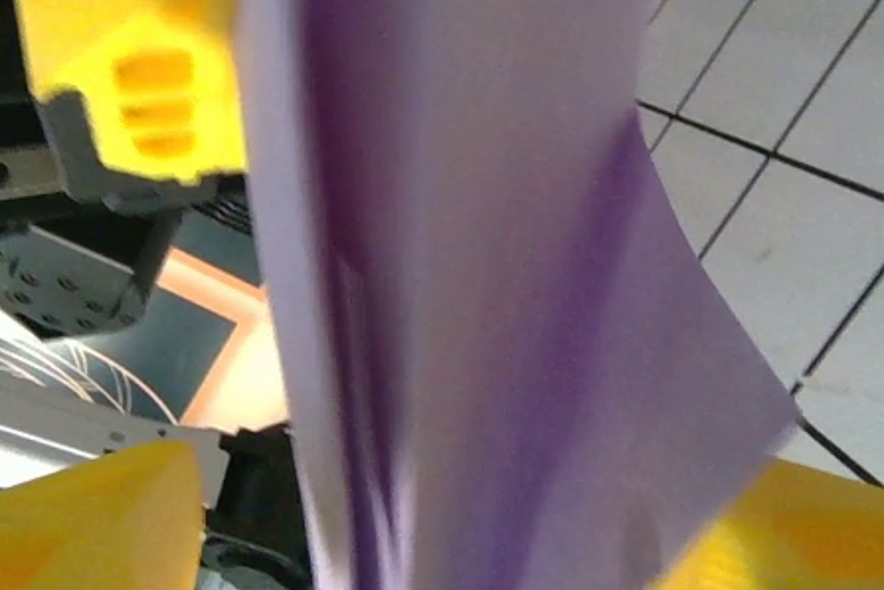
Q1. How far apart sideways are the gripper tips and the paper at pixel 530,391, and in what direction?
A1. Right by 13 mm.

